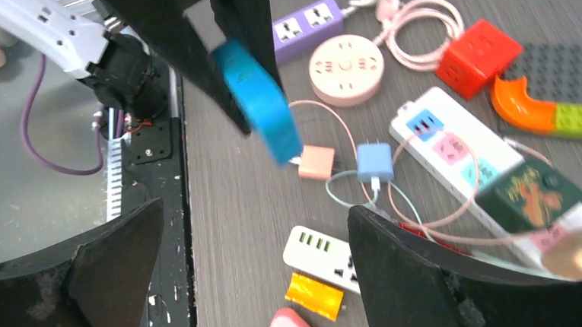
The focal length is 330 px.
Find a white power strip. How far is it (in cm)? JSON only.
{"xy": [316, 252], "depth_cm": 39.3}
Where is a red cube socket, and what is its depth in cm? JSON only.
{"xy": [480, 55], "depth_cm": 38.5}
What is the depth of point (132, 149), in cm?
52.7
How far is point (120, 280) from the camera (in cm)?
10.5
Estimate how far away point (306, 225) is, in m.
0.435
